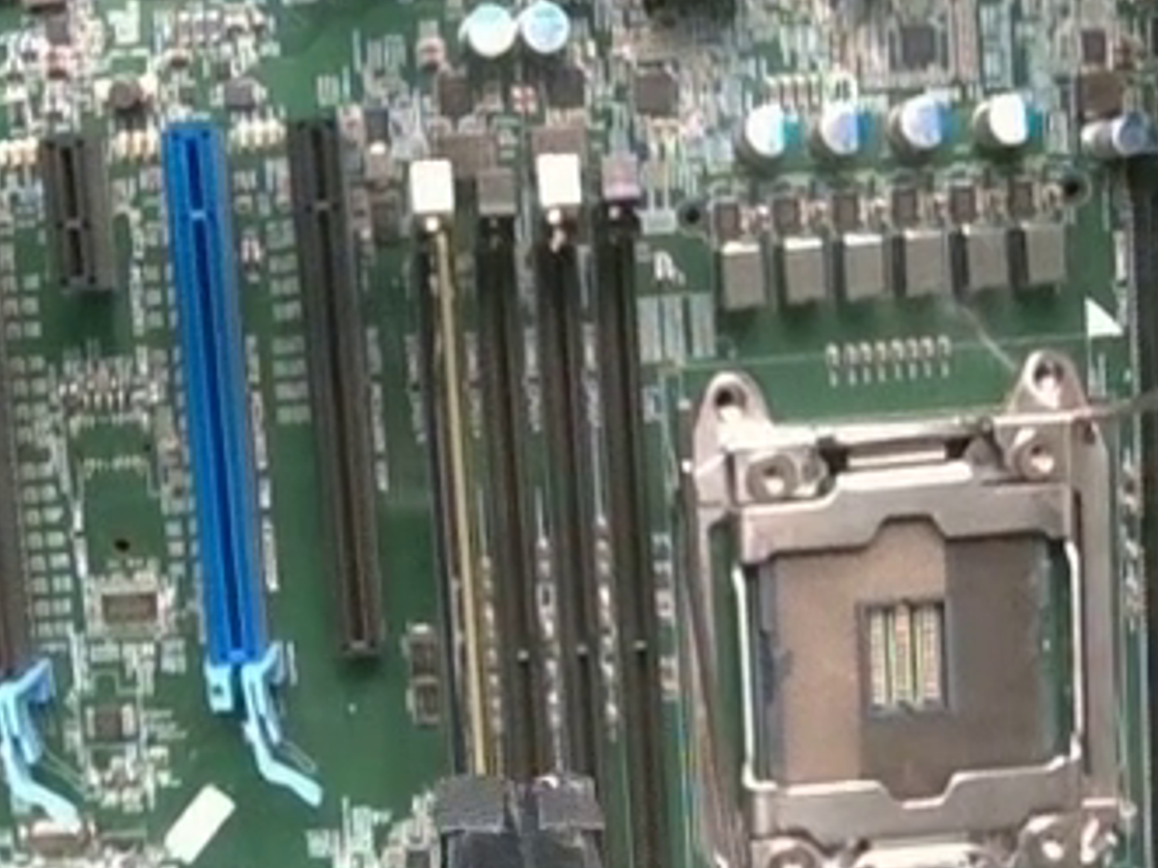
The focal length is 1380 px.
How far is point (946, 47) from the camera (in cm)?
23.6
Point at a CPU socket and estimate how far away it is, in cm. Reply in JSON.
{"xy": [904, 684], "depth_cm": 24.3}
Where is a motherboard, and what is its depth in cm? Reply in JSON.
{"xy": [358, 334], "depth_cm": 23.5}
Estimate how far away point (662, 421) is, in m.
0.24
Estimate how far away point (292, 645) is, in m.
0.24
